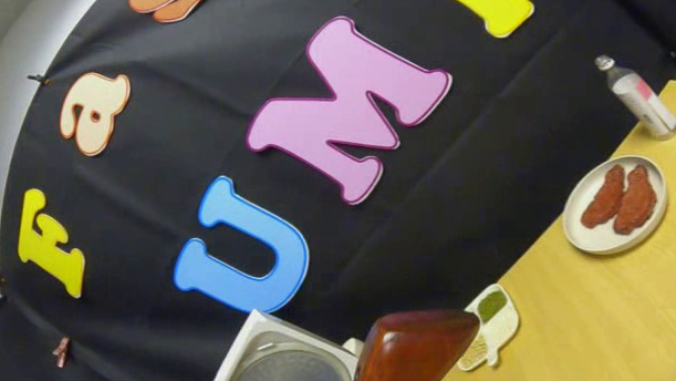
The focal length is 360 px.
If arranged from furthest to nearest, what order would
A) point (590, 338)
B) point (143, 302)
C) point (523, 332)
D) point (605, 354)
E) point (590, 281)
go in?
point (143, 302) → point (523, 332) → point (590, 281) → point (590, 338) → point (605, 354)

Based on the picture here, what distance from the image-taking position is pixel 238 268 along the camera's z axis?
795mm

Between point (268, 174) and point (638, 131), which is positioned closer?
point (638, 131)

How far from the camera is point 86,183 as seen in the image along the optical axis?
0.784m

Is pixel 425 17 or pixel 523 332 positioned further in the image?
pixel 425 17

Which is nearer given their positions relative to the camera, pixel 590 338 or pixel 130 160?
pixel 590 338

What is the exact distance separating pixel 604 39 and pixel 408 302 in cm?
90.0

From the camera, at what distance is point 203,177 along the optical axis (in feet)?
2.547

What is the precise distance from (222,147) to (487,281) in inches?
27.78

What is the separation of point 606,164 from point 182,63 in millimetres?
912

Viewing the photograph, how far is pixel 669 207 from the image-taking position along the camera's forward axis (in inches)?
13.89

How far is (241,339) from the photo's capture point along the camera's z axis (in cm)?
44.3

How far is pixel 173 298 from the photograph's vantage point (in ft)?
2.553

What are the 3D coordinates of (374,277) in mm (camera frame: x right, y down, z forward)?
(83, 225, 789)

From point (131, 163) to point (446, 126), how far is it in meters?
0.735

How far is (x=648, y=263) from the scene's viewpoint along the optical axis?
0.340m

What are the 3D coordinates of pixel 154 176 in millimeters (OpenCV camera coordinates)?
(-442, -62, 782)

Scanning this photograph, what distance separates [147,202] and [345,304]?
1.860ft

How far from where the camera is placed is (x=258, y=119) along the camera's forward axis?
0.745 m

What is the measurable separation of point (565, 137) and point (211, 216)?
2.699 ft

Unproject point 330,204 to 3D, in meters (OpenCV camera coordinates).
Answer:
(-0.017, 0.033, 0.771)

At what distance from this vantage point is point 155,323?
2.512 ft

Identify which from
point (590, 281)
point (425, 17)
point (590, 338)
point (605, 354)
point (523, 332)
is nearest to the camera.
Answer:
point (605, 354)
